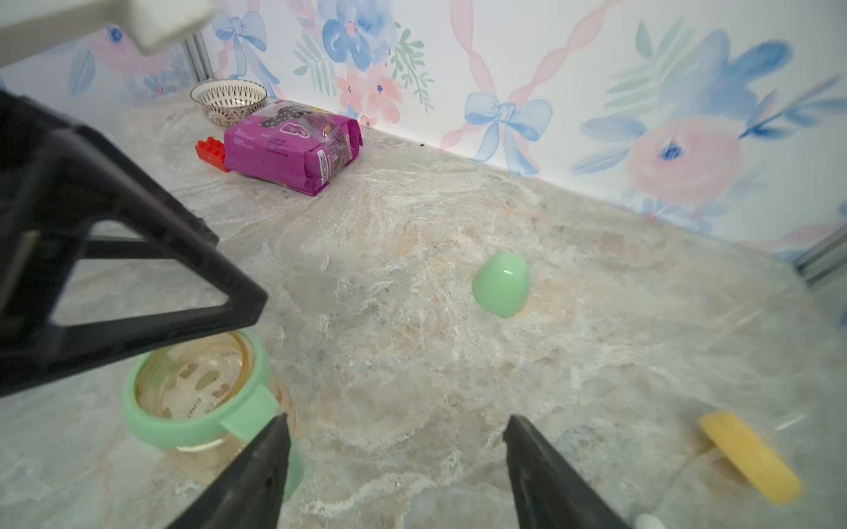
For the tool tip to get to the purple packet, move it 150 mm to the left, 46 mm up and 349 mm forward.
